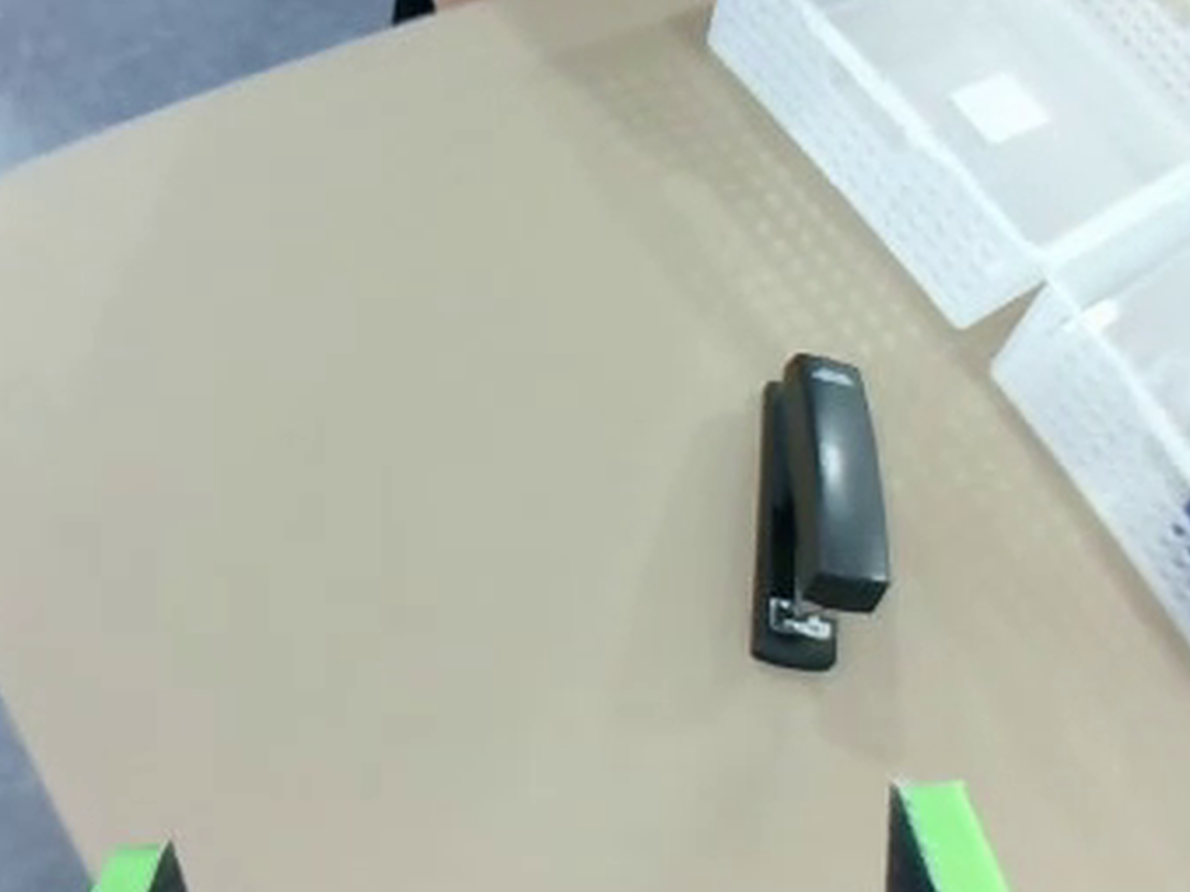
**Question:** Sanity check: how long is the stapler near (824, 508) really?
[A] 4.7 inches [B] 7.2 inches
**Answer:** A

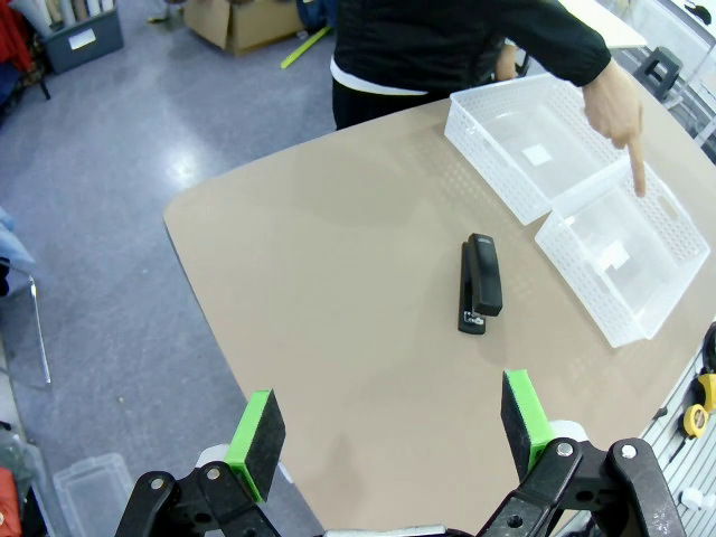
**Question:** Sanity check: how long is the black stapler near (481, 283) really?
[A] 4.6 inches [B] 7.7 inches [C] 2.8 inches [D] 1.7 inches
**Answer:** A

